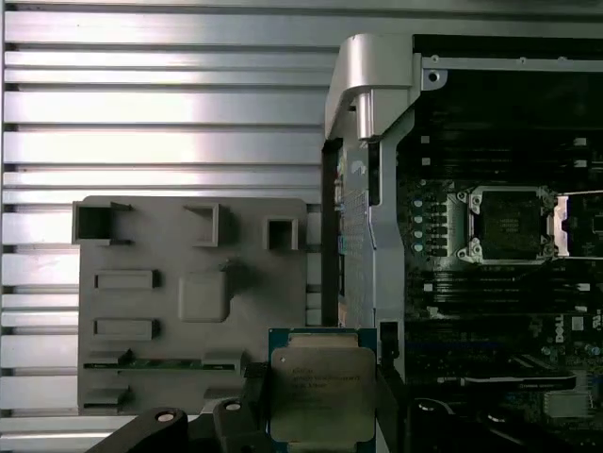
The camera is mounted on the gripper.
Prompt: Point (379, 41) — depth?
Response: 20.3 centimetres

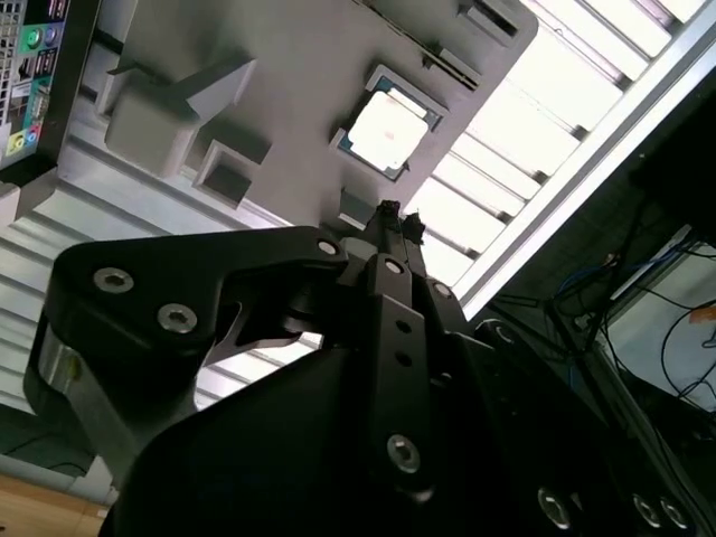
Prompt: Point (614, 461) — depth?
Response: 8.5 centimetres

